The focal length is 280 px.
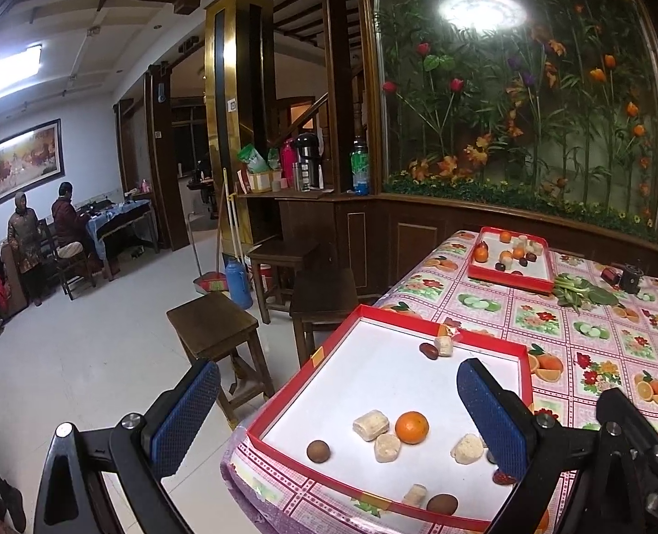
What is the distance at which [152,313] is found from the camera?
1.94 metres

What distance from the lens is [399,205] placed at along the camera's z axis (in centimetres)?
152.7

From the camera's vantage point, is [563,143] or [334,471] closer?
[334,471]

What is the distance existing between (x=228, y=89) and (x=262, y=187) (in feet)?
2.82

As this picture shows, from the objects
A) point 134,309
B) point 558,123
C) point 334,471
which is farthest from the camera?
point 134,309

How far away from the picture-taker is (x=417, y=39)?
1.13 m

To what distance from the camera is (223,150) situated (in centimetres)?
200.3

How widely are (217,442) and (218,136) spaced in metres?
2.09

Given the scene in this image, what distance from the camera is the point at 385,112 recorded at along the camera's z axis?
1436 millimetres

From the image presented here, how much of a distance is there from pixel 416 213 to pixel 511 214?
0.52 metres

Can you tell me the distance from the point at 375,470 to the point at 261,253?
1.48 metres

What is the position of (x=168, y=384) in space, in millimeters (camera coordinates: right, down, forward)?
(-870, 618, 1263)

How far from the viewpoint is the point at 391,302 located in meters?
0.49

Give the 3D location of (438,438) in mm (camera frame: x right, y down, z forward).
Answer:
(110, 173, 235)

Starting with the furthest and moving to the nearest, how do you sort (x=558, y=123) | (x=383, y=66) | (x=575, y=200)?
1. (x=383, y=66)
2. (x=575, y=200)
3. (x=558, y=123)

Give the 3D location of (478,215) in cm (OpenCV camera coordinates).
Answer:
(76.3, -26.8, 129.8)

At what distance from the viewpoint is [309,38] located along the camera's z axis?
3.42 metres

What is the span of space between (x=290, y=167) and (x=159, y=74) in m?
2.57

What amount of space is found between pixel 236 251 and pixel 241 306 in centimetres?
49.4

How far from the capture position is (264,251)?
1.61 m

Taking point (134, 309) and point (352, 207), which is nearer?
point (352, 207)

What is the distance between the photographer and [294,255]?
152.5 centimetres
